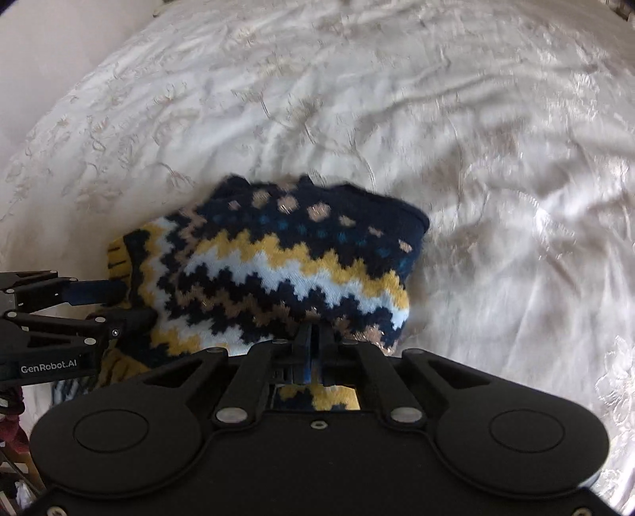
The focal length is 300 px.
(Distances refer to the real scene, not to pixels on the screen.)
distance from the spot at (99, 303) to the spot at (219, 39) is roughly 43.3 cm
The spot at (473, 161) and the spot at (176, 144) are 27.5 cm apart.
Looking at the spot at (327, 113) and the spot at (473, 161), the camera sits closer to the spot at (473, 161).
From the viewpoint of this photo, the spot at (99, 303) is 18.0 cm away.
The distance between the camera and the spot at (260, 245) comes out to 15.7 cm.
Judging by eye, the spot at (176, 144) is 26.2 cm from the camera.
Relative to the camera, the spot at (539, 318) sits at a depth of 13.9 cm.
distance from the spot at (539, 318) to the spot at (327, 113) is roughly 22.6 cm
